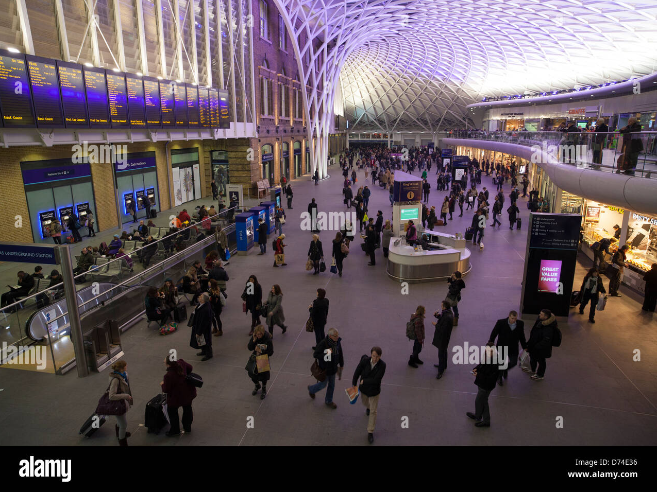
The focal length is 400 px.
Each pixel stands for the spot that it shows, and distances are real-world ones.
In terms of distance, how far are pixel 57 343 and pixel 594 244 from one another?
1678 cm

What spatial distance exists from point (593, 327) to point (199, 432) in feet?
31.0

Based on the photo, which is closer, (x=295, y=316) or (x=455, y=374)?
(x=455, y=374)

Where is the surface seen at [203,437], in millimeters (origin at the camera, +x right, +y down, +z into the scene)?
(-1885, 2885, 6022)

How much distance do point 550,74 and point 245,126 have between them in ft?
143

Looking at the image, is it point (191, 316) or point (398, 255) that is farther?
point (398, 255)

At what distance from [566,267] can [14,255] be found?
11644 mm

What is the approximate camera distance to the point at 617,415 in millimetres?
6642

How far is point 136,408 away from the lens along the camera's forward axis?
265 inches

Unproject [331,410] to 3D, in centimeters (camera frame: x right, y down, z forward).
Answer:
(5, 277, 669)

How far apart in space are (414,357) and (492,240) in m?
12.7

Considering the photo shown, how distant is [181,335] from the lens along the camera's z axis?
375 inches

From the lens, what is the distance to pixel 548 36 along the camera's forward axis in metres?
41.1

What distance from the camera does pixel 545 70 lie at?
167 feet

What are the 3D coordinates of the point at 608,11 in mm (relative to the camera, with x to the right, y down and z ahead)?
(21271, -17801, 30341)

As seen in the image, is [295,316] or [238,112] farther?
[238,112]

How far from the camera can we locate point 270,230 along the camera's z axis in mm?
18718

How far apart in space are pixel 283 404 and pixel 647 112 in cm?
3473

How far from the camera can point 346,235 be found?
16641mm

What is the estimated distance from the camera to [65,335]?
8318 mm

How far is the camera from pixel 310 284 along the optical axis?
12882 mm

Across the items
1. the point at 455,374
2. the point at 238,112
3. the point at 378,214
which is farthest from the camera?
the point at 238,112

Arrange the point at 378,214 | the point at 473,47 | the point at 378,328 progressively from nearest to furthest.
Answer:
the point at 378,328 < the point at 378,214 < the point at 473,47
